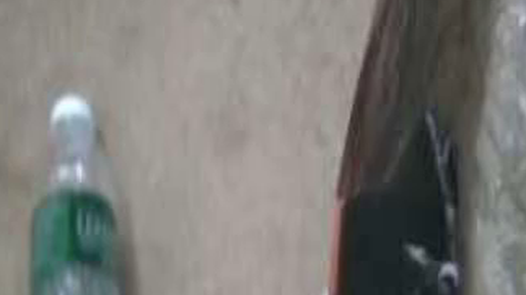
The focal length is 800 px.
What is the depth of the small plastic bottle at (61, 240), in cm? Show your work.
Physical size: about 5.3 cm
Edge pixels: (31, 243), (116, 237)
Size in the image = sqrt((116 - 31)^2 + (243 - 237)^2) = 85 px
Distance = focal length * physical size / size in the image = 800 * 5.3 / 85 = 49.9 cm
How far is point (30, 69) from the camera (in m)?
0.664
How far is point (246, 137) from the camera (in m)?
0.632
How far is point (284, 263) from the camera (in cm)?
57.6
